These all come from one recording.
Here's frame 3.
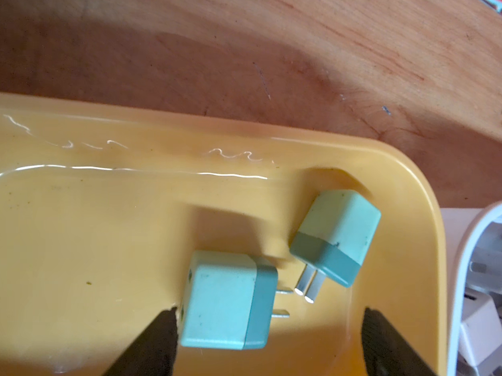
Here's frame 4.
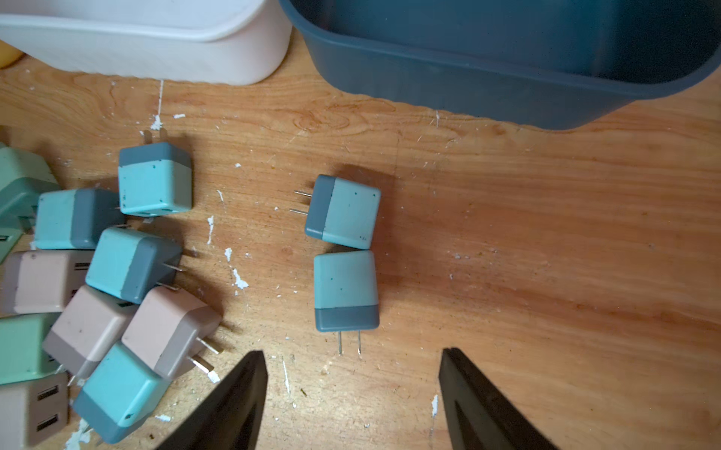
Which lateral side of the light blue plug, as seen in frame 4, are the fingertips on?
right
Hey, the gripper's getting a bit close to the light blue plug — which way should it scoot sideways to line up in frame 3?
right
